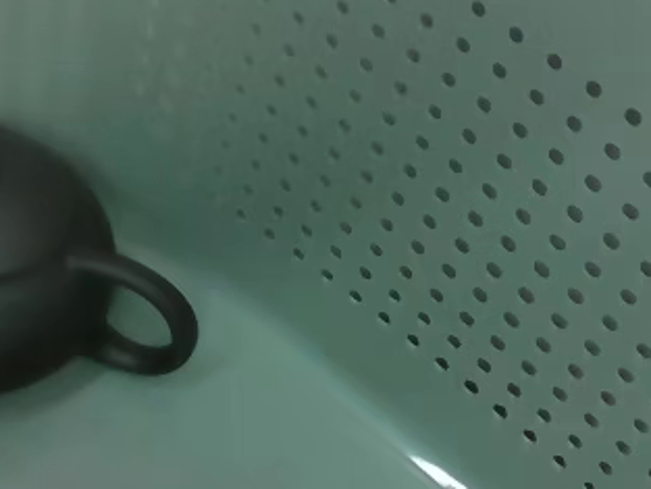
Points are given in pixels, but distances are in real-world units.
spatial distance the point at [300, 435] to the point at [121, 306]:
6.5 cm
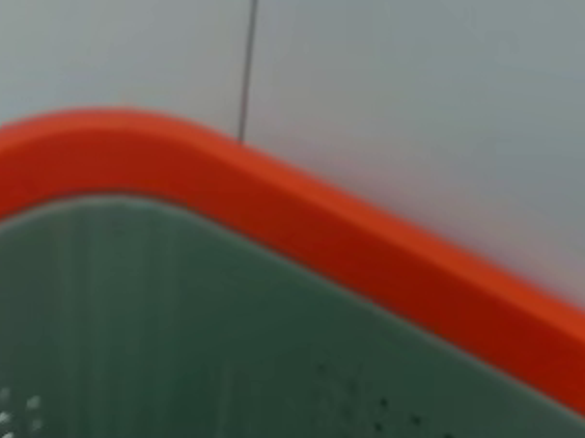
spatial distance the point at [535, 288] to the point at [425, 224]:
4.1 cm
